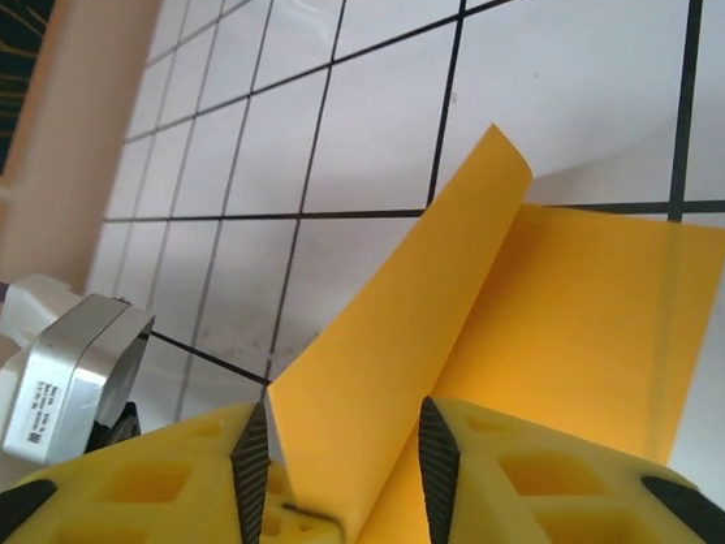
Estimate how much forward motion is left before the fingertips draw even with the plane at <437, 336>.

Roughly 71 mm ahead of the tips.

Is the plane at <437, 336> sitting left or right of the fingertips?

Looks like right.

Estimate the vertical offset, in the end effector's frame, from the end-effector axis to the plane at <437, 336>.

Move the gripper 34 mm down.

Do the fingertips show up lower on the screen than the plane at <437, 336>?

Yes.

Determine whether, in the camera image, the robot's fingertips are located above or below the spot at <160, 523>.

In the camera image, the robot's fingertips are above the spot at <160, 523>.

